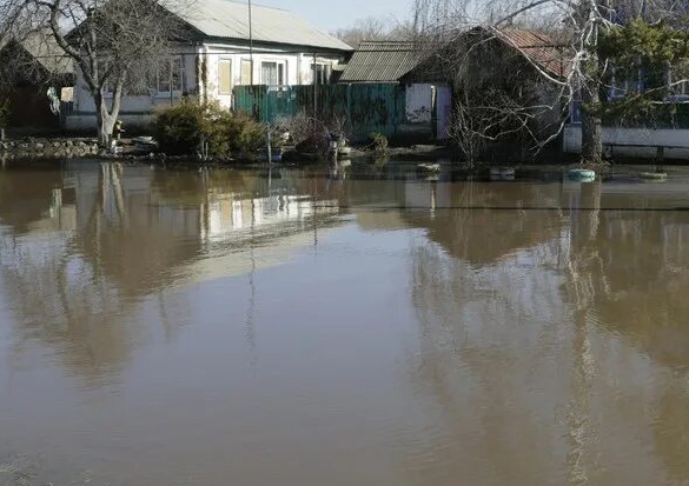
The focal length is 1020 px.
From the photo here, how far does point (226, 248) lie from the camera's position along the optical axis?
14.0 meters

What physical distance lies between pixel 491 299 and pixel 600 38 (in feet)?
38.1

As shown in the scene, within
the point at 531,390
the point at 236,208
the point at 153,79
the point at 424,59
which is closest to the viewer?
the point at 531,390

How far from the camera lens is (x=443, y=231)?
1543 centimetres

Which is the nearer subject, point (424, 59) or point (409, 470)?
point (409, 470)

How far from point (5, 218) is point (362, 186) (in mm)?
7810

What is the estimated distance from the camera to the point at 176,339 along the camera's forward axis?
30.0ft

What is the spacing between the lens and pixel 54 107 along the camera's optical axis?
38.2 metres

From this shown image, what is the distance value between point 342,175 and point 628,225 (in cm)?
995

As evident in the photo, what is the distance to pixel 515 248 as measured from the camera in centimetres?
1372

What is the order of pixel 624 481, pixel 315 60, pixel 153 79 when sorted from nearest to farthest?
pixel 624 481
pixel 153 79
pixel 315 60

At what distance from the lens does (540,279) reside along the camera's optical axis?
11.6m

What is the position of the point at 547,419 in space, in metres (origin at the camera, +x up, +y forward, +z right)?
(-1.18, 7.02, 1.36)

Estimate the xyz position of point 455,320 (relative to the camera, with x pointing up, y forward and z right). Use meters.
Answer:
(-0.73, 9.81, 1.05)

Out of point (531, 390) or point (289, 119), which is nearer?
point (531, 390)

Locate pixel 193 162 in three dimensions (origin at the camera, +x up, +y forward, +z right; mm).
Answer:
(2277, 28816, -4288)

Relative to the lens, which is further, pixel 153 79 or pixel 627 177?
pixel 153 79

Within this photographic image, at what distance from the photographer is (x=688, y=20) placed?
803 inches

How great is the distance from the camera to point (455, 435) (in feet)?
22.2

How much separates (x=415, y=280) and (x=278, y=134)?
17.5 meters

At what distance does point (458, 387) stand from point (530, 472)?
1657mm

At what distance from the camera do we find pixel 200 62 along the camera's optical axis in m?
35.1

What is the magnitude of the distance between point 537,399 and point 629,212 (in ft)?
33.2
